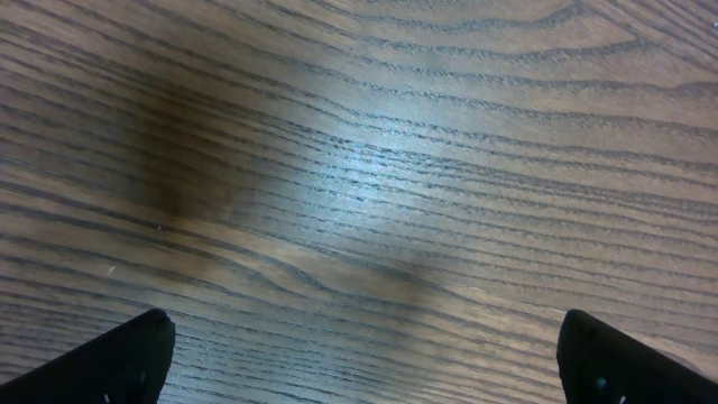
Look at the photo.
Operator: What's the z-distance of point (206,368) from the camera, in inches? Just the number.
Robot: 5
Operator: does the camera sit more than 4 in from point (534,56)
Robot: yep
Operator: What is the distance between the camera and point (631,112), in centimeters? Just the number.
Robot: 15
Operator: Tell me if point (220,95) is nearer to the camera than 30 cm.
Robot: yep
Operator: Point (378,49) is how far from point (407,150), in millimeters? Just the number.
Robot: 37
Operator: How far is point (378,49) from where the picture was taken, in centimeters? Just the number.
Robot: 13
